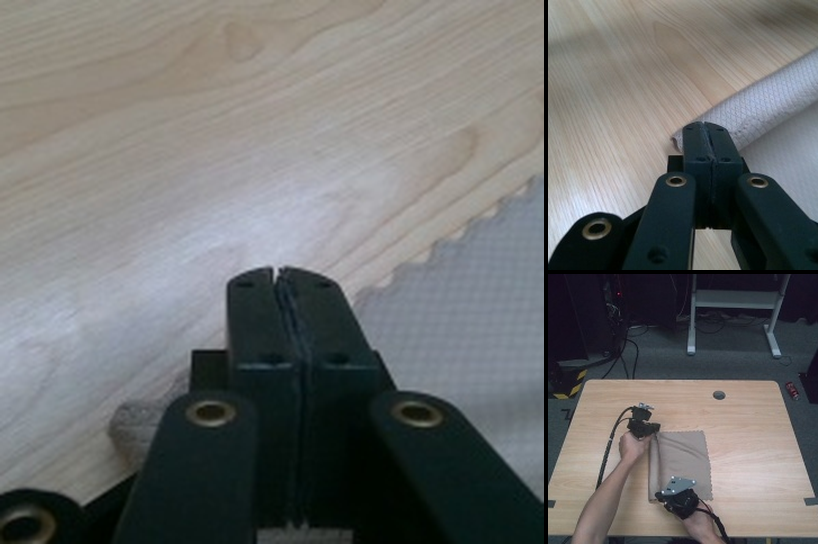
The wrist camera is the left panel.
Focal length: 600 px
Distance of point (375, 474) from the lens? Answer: 7.2 cm.
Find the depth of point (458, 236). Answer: 16.5 cm.
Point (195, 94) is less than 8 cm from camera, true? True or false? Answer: False.
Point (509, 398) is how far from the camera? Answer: 13.5 cm.
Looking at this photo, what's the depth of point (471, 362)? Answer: 13.9 cm.
